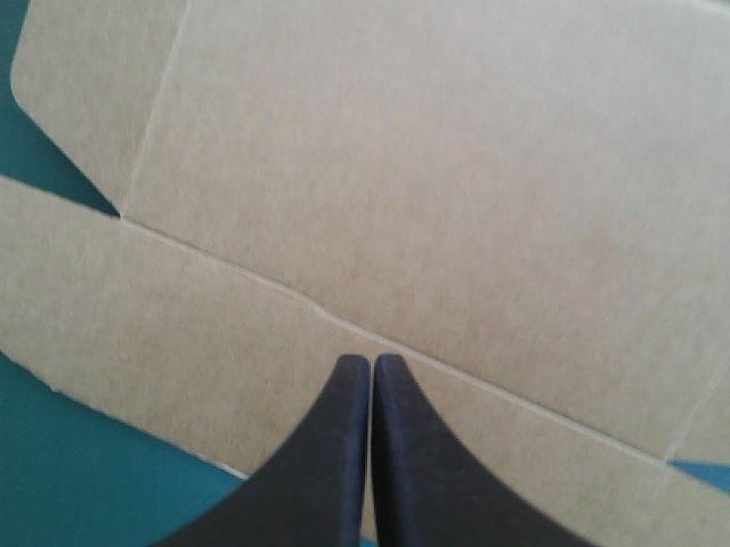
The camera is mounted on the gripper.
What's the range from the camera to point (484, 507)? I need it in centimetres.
6.7
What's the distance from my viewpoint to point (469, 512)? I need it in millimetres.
66
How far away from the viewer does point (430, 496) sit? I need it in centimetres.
7.0
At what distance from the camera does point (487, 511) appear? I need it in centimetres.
6.7
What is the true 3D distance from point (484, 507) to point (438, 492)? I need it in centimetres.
0.6
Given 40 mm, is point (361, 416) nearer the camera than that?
no
